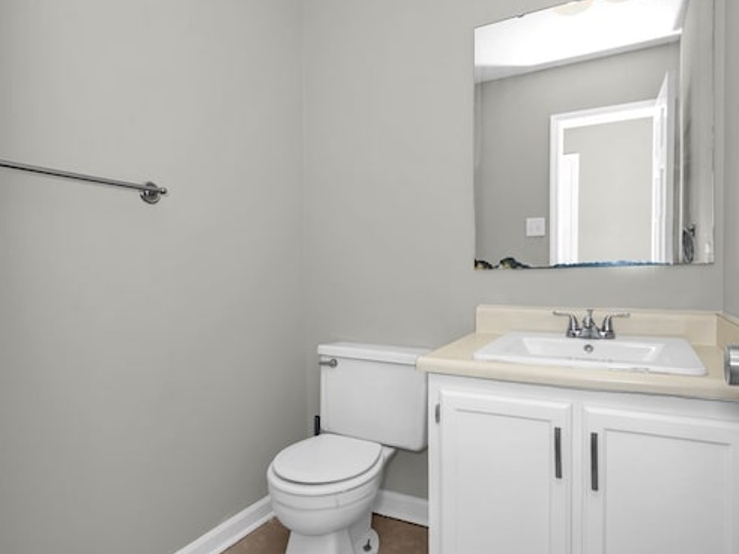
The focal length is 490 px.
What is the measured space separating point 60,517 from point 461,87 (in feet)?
6.33

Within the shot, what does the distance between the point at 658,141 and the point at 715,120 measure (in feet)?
0.53

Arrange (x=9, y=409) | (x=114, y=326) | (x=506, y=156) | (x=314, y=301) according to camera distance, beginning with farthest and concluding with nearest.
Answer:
(x=314, y=301)
(x=506, y=156)
(x=114, y=326)
(x=9, y=409)

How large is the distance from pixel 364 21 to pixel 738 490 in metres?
2.07

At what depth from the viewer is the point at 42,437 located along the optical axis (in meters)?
1.37

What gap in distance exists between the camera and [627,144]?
1631 millimetres

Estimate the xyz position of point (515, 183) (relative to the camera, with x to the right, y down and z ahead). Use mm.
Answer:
(553, -350, 1831)

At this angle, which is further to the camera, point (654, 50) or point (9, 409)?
point (654, 50)

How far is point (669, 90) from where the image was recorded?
1.57 m

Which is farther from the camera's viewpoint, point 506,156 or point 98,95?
point 506,156

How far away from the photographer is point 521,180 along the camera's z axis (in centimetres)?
182

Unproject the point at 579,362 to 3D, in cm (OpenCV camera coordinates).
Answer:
(53, 22, 122)

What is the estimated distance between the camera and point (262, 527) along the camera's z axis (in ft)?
6.64

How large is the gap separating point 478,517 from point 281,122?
1.71m

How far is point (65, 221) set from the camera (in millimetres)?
1424

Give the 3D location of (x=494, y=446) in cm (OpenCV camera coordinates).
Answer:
(33, 45, 129)

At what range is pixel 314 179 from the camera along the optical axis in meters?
2.27

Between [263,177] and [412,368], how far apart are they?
99 cm

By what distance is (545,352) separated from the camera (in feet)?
5.28

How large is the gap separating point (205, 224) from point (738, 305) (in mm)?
1715

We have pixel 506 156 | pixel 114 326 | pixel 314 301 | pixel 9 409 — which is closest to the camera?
pixel 9 409

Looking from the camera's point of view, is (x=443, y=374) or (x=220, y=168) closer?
(x=443, y=374)

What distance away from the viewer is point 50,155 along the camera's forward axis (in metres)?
1.39
